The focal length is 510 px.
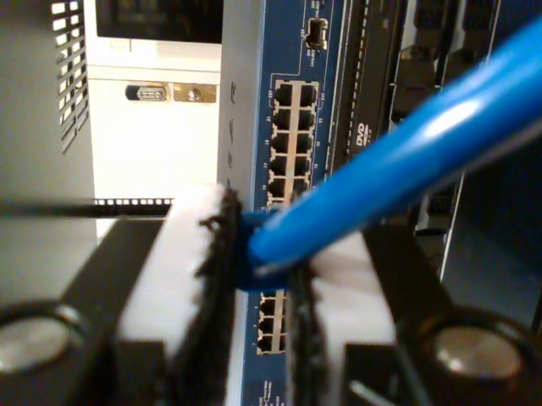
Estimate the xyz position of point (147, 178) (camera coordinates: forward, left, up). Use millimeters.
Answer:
(2888, 723, 129)

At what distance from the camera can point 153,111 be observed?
2908mm

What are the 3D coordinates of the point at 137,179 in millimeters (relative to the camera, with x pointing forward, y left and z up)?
(2881, 778, 120)

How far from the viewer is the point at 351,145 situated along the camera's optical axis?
304mm

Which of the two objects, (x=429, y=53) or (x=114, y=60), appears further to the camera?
(x=114, y=60)

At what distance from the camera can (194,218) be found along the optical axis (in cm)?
9.1

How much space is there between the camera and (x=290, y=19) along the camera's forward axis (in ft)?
0.920

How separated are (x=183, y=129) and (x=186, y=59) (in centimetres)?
38.7

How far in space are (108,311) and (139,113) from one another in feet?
9.716

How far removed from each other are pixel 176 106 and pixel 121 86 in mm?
310

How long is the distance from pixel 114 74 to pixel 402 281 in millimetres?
2983

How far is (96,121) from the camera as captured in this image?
284.1 centimetres

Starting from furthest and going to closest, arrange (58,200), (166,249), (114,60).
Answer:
(114,60)
(58,200)
(166,249)

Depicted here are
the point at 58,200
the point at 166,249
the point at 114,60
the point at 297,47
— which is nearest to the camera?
the point at 166,249

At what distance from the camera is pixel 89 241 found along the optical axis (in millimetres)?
622

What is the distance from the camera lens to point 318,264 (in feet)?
0.260

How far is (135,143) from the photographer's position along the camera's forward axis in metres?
2.862

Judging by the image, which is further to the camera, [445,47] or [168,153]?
[168,153]

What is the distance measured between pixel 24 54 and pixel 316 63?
225 mm

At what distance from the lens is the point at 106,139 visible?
284.2 centimetres

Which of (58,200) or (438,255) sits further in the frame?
(58,200)

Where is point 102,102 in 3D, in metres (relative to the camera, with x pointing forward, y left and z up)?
(2.851, 0.957, 0.541)

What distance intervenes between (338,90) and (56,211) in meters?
0.296
